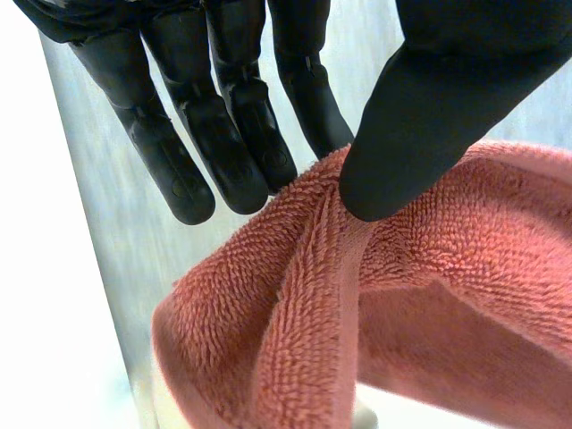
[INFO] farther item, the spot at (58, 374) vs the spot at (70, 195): The spot at (70, 195).
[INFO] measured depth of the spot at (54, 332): 47.7 centimeters.
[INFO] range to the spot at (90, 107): 60.8 centimeters.
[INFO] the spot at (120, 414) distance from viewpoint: 55.5 centimeters.
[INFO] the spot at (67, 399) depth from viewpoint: 46.6 centimeters.
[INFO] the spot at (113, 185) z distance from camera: 61.4 centimeters.
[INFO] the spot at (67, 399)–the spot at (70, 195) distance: 31.0 centimeters.
